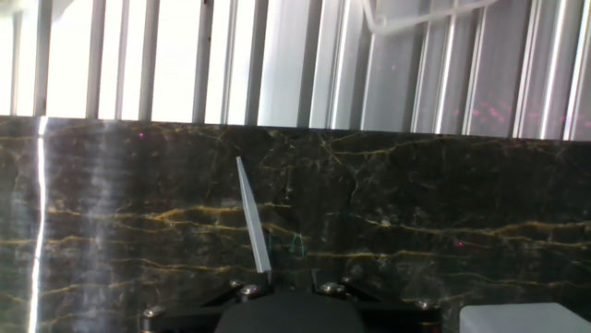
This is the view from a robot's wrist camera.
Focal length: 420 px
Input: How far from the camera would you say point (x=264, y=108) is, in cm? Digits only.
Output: 31.8
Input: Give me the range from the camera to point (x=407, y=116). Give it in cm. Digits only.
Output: 31.9
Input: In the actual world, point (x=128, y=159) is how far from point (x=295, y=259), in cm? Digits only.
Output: 14.9
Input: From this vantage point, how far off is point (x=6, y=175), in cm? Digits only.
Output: 32.1
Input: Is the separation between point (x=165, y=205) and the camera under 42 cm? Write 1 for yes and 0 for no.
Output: 1
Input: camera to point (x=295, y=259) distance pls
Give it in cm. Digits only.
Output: 32.7
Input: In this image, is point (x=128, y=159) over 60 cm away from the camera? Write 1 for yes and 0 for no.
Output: 0
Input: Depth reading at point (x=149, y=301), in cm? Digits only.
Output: 33.0
